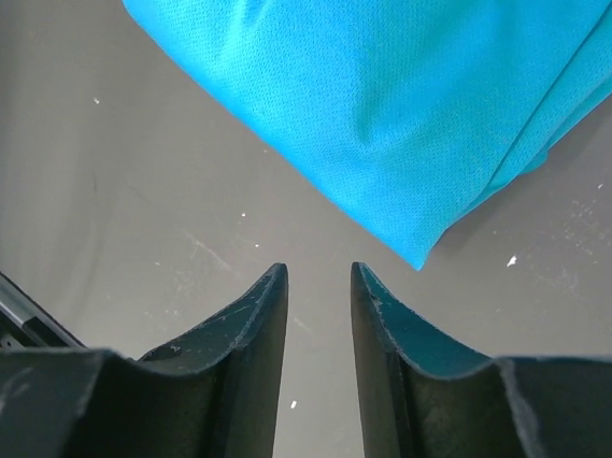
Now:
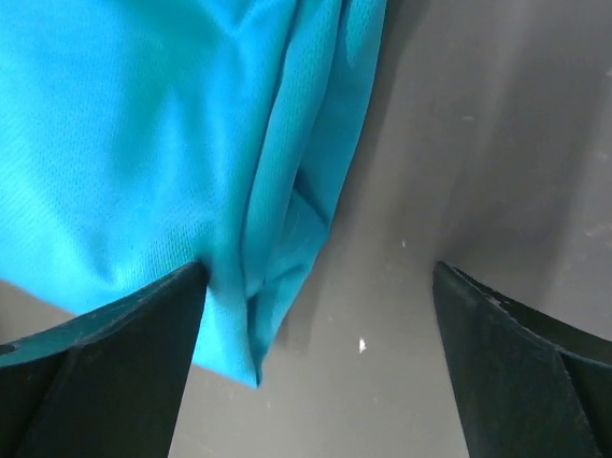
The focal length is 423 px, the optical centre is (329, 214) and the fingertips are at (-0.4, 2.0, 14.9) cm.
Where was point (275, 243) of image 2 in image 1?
[532, 153]
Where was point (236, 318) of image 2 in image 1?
[458, 202]
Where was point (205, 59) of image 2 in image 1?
out of view
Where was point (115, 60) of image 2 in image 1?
out of view
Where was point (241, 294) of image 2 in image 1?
[484, 184]
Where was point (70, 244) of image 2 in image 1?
[349, 95]
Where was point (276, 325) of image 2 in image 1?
[448, 228]
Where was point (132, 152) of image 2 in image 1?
[440, 34]
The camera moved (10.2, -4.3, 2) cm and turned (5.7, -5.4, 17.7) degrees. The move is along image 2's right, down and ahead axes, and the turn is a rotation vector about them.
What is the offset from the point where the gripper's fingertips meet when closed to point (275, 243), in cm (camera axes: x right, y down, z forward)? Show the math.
Same point in image 1: (532, 153)
Lens distortion: small
Corrected for the turn = (532, 153) rotated by (-5.7, 5.4, -17.7) degrees = (556, 126)
Disparity in x = 556 - 275 = 281 px
Pixels from centre = 556 - 329 = 227 px
Depth = (focal length * move right - pixels from centre * move ahead) / disparity = (423 * 10.2 - 227 * 2) / 281 = (4314.6 - 454) / 281 = 3860.6 / 281 = 13.7 cm
Right of the camera = (x - centre x) * depth / focal length = (275 - 329) * 13.7 / 423 = -1.7 cm
Down from the camera = (y - centre y) * depth / focal length = (243 - 214) * 13.7 / 423 = 0.9 cm
From the fingertips = (right, down, depth) - fingertips = (-1.7, 0.9, 13.7) - (-0.4, 2.0, 14.9) = (-1.3, -1.1, -1.2) cm
Would the fingertips close on that exact spot? maybe
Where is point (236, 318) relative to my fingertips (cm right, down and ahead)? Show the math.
Same point in image 1: (458, 202)
Lens distortion: small
Corrected for the turn = (458, 202) rotated by (-5.7, 5.4, -17.7) degrees = (498, 198)
Disparity in x = 498 - 236 = 262 px
Pixels from centre = 498 - 329 = 169 px
Depth = (focal length * move right - pixels from centre * move ahead) / disparity = (423 * 10.2 - 169 * 2) / 262 = (4314.6 - 338) / 262 = 3976.6 / 262 = 15.2 cm
Right of the camera = (x - centre x) * depth / focal length = (236 - 329) * 15.2 / 423 = -3.3 cm
Down from the camera = (y - centre y) * depth / focal length = (318 - 214) * 15.2 / 423 = 3.7 cm
From the fingertips = (right, down, depth) - fingertips = (-3.3, 3.7, 15.2) - (-0.4, 2.0, 14.9) = (-2.9, 1.7, 0.3) cm
Would the fingertips close on that exact spot? maybe
